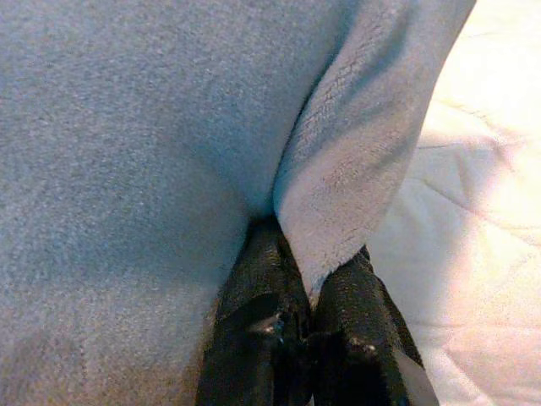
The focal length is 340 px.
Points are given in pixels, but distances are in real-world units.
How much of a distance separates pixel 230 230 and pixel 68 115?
3.9 centimetres

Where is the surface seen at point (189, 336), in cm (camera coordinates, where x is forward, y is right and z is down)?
(7.0, -1.7, 2.8)

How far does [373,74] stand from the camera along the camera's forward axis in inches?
3.00

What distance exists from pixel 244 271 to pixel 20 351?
1.64 inches

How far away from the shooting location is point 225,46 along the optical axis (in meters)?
0.063

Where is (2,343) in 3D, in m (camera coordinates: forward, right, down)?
(0.059, -0.047, 0.025)

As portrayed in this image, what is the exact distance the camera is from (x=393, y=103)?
0.253ft

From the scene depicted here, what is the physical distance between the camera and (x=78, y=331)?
0.205ft

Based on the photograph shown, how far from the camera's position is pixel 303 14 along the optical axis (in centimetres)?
6.7

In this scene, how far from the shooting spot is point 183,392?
0.224 feet

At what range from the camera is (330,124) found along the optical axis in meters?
0.075

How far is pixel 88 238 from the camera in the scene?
6.1cm

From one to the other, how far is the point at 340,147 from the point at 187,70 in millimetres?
35

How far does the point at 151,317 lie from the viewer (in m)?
0.067

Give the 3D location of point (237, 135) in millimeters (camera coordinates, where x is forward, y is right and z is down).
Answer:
(70, -7, -13)

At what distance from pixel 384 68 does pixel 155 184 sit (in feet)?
0.182

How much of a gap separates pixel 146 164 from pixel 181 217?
1.3 cm
